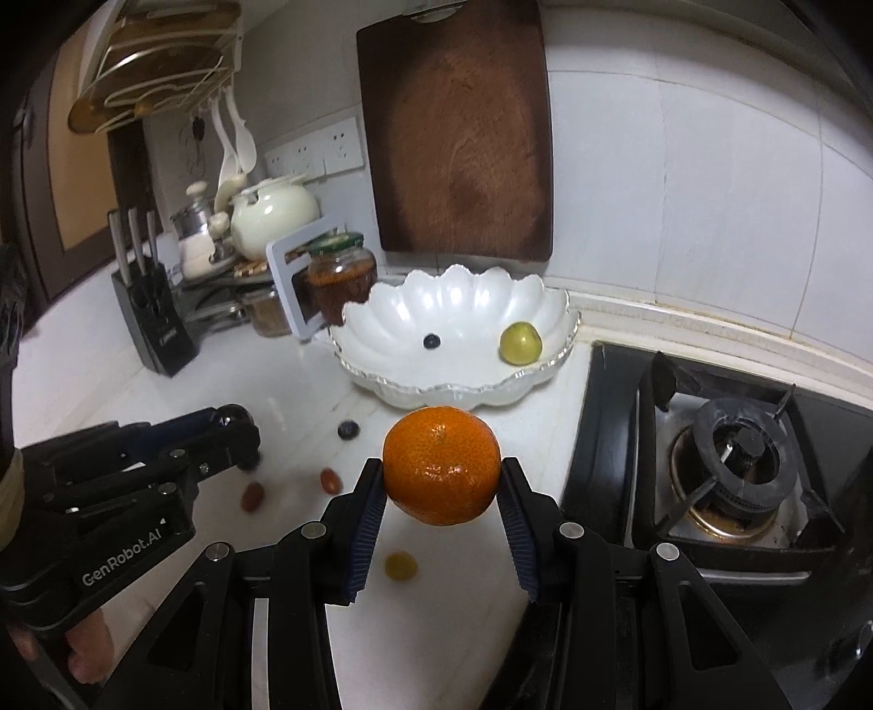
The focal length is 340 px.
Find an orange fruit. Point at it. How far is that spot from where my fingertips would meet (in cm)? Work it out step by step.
Where the fingertips would meet: pixel (443, 468), depth ≈ 12.9 cm
Orange fruit: pixel (441, 454), depth ≈ 10.5 cm
Ahead = object depth - fingertip depth = 10.5 - 12.9 = -2.4 cm
Right of the fingertips ≈ -0.1 cm
Down from the fingertips ≈ -1.1 cm
Distance = √(ahead² + right² + down²) = √((-2.4)² + (-0.1)² + (-1.1)²) = 2.6 cm
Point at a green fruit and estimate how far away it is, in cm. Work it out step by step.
Pixel: (519, 341)
Edges: (500, 343), (542, 343)
Span in the image = 542 - 500 = 42 px
Real span ≈ 4.6 cm
Depth = focal length · real span / span in the image = 340 · 4.6 / 42 = 37.2 cm
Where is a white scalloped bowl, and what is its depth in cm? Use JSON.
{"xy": [468, 309], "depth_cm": 48.0}
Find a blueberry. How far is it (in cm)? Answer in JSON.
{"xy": [347, 430], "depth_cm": 31.9}
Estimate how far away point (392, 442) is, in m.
0.114
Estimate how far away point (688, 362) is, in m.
0.344
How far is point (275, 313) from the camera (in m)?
0.500
